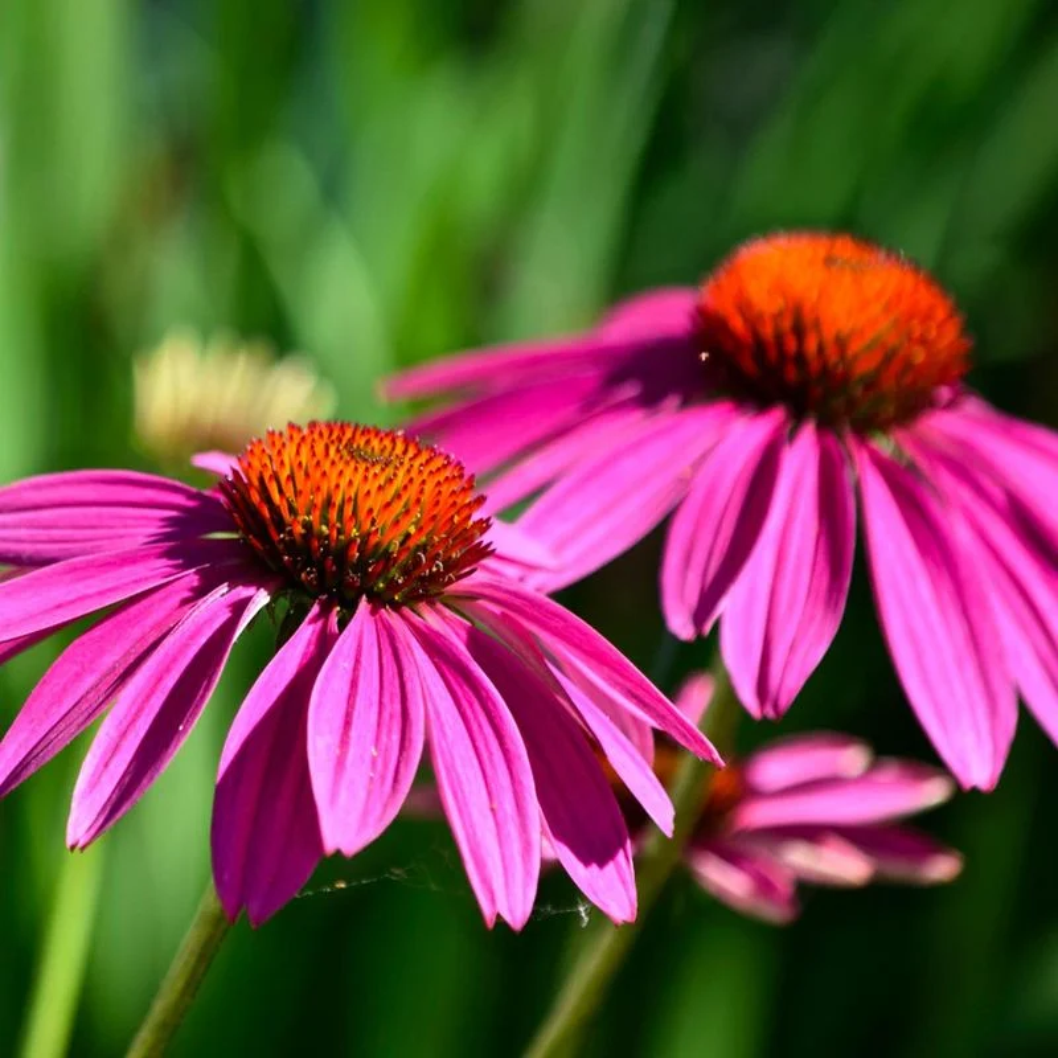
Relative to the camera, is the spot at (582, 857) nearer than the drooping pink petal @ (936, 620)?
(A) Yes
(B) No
(A)
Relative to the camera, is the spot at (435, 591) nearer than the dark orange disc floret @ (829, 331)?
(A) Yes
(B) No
(A)
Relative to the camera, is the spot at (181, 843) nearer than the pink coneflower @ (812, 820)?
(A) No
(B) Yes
(A)
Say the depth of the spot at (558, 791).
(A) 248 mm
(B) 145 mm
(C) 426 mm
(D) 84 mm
(A)
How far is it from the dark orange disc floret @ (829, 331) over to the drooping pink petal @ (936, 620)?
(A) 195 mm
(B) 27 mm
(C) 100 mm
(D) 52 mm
(D)
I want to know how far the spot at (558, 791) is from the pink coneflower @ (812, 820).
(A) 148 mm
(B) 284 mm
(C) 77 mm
(C)
